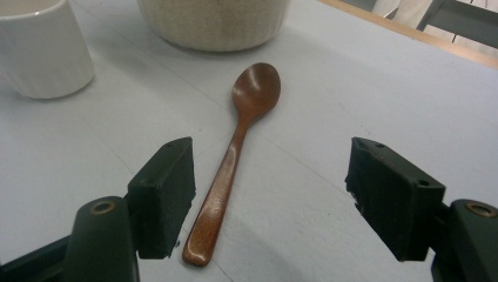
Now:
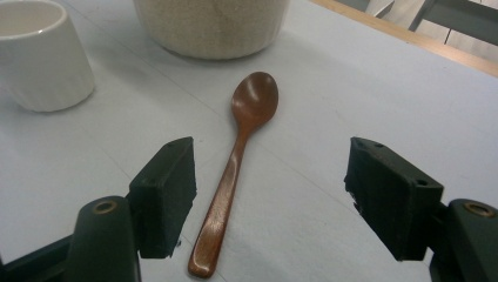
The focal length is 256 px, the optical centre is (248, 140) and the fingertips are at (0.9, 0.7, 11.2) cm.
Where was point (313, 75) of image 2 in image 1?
[316, 68]
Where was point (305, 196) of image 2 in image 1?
[308, 186]
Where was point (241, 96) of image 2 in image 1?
[242, 86]
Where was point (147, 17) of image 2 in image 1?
[148, 7]
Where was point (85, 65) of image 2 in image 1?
[84, 53]
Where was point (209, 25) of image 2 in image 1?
[210, 14]
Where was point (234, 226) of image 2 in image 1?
[232, 214]
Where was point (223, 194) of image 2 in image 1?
[222, 182]
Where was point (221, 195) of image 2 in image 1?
[220, 182]
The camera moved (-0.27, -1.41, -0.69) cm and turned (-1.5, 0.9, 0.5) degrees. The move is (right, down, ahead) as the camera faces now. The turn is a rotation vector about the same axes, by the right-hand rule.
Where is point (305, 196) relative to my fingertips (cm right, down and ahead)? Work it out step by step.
In image 1: (308, 186)
Lens distortion: small
With the camera's turn undone = (308, 186) rotated by (1.5, -0.9, -0.5) degrees = (304, 178)
Disparity in y = 178 − 196 = -18 px
Pixels from centre = 178 − 140 = 38 px
Depth = (focal length × move down − pixels from centre × move ahead) ÷ disparity = (256 × (-1.41) − 38 × (-0.69)) ÷ (-18) = (-360.96 − (-26.22)) ÷ (-18) = -334.74 ÷ (-18) = 18.6 cm
Right of the camera = (x − centre x) × depth ÷ focal length = (305 − 248) × 18.6 ÷ 256 = 4.1 cm
Down from the camera = (y − centre y) × depth ÷ focal length = (196 − 140) × 18.6 ÷ 256 = 4.1 cm
Offset = (right, down, depth) − fingertips = (4.1, 4.1, 18.6) − (0.9, 0.7, 11.2) = (3.2, 3.4, 7.4) cm
Between the fingers? no
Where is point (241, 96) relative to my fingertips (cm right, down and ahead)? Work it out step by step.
In image 1: (242, 86)
Lens distortion: small
With the camera's turn undone = (242, 86) rotated by (1.5, -0.9, -0.5) degrees = (237, 79)
Disparity in y = 79 − 96 = -17 px
Pixels from centre = 79 − 140 = -61 px
Depth = (focal length × move down − pixels from centre × move ahead) ÷ disparity = (256 × (-1.41) − (-61) × (-0.69)) ÷ (-17) = (-360.96 − 42.09) ÷ (-17) = -403.05 ÷ (-17) = 23.7 cm
Right of the camera = (x − centre x) × depth ÷ focal length = (241 − 248) × 23.7 ÷ 256 = -0.6 cm
Down from the camera = (y − centre y) × depth ÷ focal length = (96 − 140) × 23.7 ÷ 256 = -4.1 cm
Offset = (right, down, depth) − fingertips = (-0.6, -4.1, 23.7) − (0.9, 0.7, 11.2) = (-1.5, -4.8, 12.5) cm
Between the fingers? no
